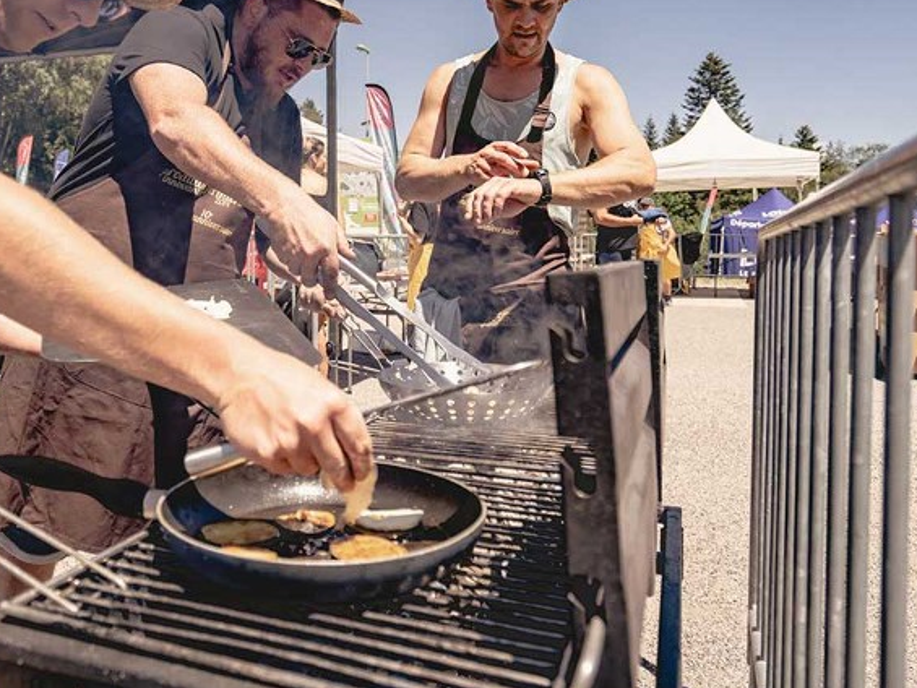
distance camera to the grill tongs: 1.39 meters
